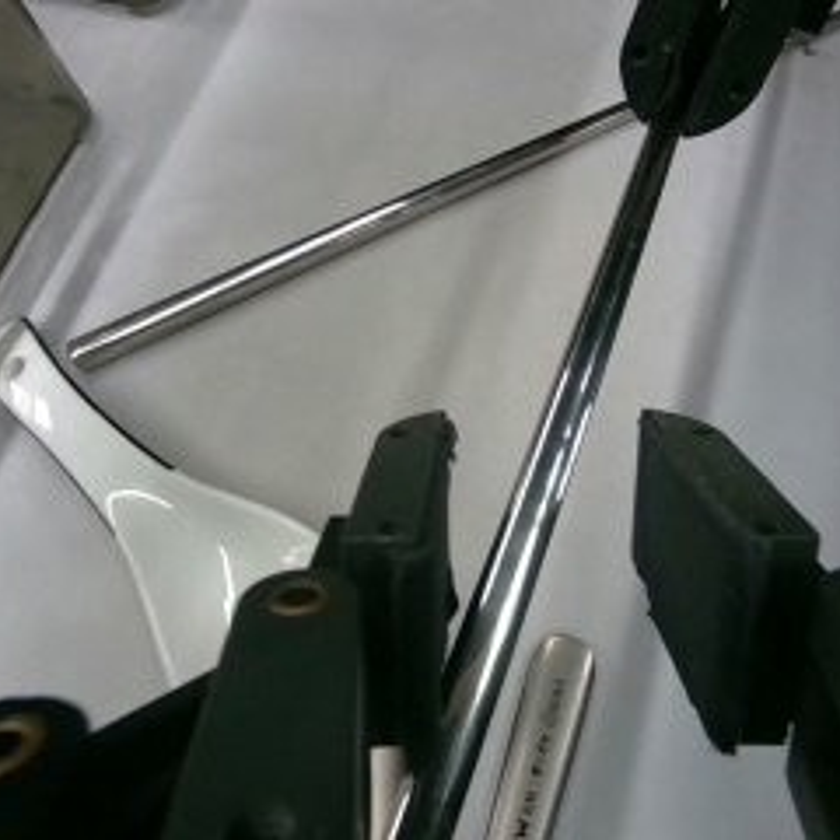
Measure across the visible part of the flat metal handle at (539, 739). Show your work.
Actual span ≈ 1.2 cm
Edges: (514, 733), (575, 749)
Span in the image = √((575 - 514)² + (749 - 733)²) = 63 px
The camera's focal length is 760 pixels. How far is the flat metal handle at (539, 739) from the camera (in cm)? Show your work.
Depth = focal length × actual span / span in the image = 760 × 1.2 / 63 = 14.5 cm
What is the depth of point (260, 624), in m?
0.066
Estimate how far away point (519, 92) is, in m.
0.216
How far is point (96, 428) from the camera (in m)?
0.166
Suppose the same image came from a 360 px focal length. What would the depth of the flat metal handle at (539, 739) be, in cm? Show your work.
Depth = focal length × actual span / span in the image = 360 × 1.2 / 63 = 6.9 cm
